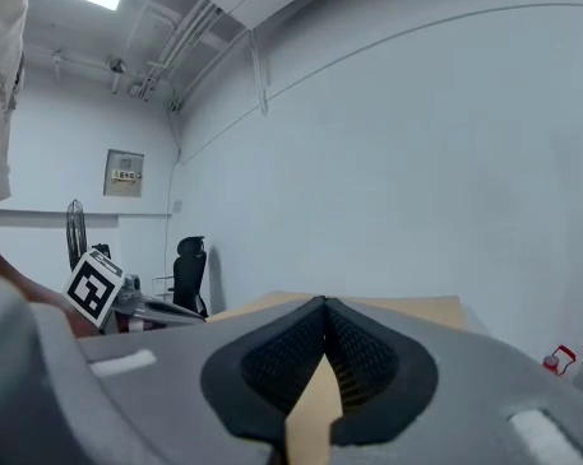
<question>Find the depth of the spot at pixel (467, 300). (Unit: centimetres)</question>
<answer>57.6 cm</answer>
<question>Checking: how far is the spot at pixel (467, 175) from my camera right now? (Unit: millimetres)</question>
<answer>547 mm</answer>
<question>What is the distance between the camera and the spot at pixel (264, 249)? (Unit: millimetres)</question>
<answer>1316 mm</answer>
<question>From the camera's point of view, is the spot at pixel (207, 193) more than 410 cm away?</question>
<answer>No</answer>
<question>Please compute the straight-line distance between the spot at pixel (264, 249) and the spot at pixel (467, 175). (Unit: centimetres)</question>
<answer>120.4 cm</answer>
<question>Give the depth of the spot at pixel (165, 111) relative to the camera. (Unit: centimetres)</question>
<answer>216.2 cm</answer>
